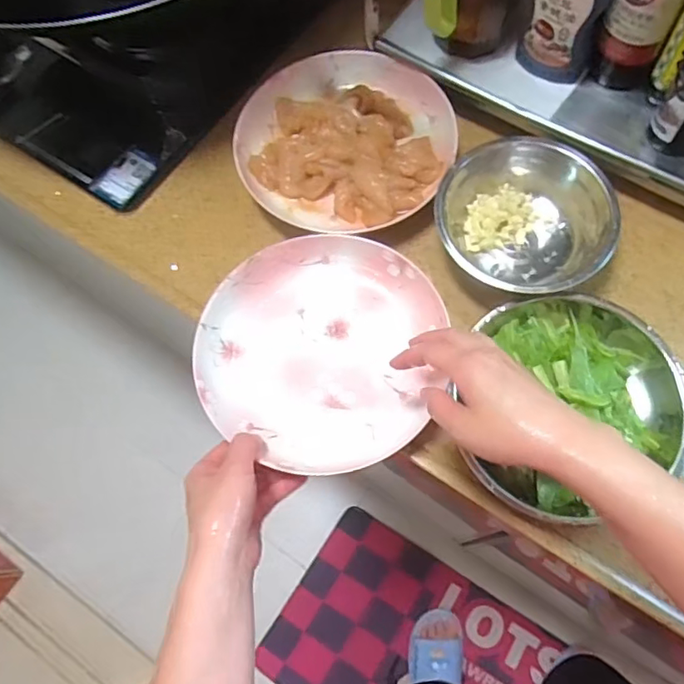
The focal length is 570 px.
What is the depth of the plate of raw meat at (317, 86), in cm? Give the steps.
Edge pixels: (233, 137), (459, 137)
True size ≈ 22.1 cm
Apparent size = 459 − 233 = 226 px
Depth = focal length × true size / apparent size = 570 × 22.1 / 226 = 55.7 cm
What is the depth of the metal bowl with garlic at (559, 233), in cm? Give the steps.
Edge pixels: (434, 215), (620, 215)
True size ≈ 16.6 cm
Apparent size = 620 − 434 = 186 px
Depth = focal length × true size / apparent size = 570 × 16.6 / 186 = 50.9 cm
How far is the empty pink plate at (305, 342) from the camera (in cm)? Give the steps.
Edge pixels: (198, 326), (449, 326)
True size ≈ 21.2 cm
Apparent size = 449 − 198 = 251 px
Depth = focal length × true size / apparent size = 570 × 21.2 / 251 = 48.1 cm
